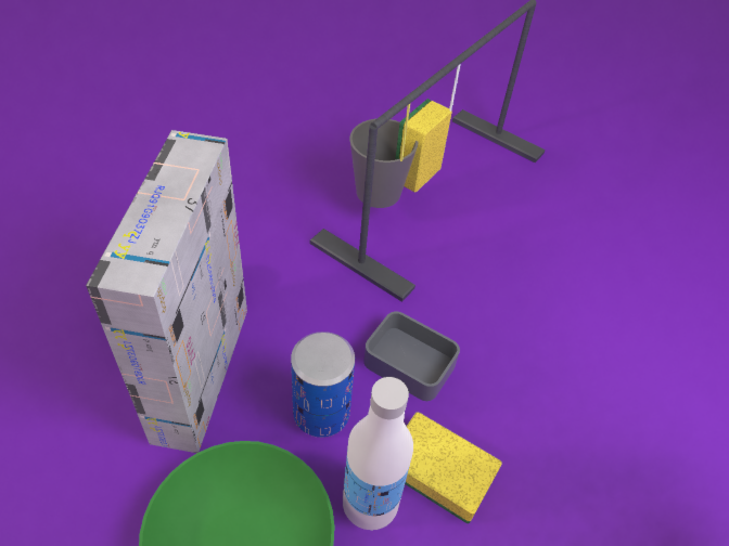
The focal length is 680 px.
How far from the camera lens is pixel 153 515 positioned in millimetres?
668

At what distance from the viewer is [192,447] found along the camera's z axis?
2.440 ft

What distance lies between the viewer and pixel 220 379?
0.799 m

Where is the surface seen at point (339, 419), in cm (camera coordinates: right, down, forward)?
(-2.8, 16.2, 75.2)

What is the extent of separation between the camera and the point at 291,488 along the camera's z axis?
2.345 feet

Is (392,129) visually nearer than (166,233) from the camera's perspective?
No

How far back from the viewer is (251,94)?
117.8cm

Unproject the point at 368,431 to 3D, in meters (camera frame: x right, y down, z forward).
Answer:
(0.003, 0.137, 0.590)

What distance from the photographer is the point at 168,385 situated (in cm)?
64.3

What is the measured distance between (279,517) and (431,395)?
0.728ft

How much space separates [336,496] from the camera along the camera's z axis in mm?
732

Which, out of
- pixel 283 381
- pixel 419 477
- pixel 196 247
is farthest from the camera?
pixel 283 381

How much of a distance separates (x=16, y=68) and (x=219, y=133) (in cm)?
40.3

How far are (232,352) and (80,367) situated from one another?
0.180 metres

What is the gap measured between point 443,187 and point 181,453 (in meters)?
0.554

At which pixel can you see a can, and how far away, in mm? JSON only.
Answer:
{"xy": [322, 384], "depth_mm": 683}

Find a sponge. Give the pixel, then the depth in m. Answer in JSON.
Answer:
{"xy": [448, 468], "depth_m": 0.727}

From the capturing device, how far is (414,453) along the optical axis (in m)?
0.736

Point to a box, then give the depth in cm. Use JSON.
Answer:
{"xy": [175, 289], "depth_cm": 58.5}

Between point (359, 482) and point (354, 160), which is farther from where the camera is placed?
point (354, 160)

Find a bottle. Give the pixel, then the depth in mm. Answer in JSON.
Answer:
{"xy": [378, 458], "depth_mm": 596}
